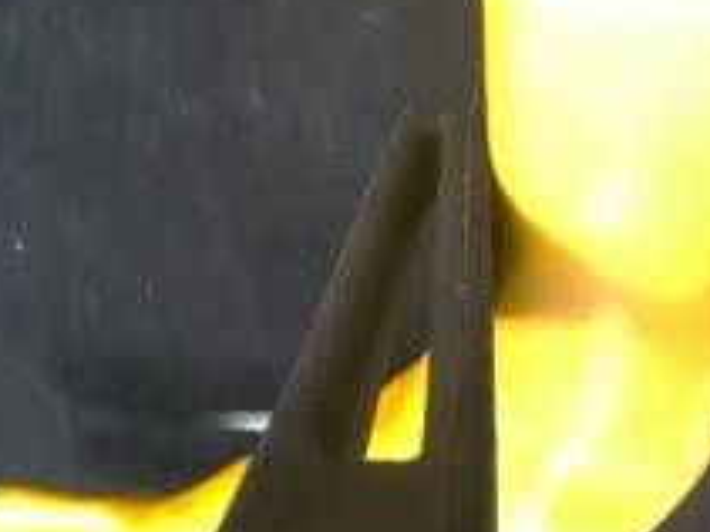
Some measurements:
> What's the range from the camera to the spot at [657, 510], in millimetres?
131 millimetres
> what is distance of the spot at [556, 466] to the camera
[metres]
0.129 metres
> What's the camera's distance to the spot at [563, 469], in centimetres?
12.9 centimetres
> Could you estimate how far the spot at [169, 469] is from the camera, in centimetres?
19.3 centimetres
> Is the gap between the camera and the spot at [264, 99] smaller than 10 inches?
yes
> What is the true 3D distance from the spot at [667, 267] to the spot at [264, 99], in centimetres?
5.5 centimetres
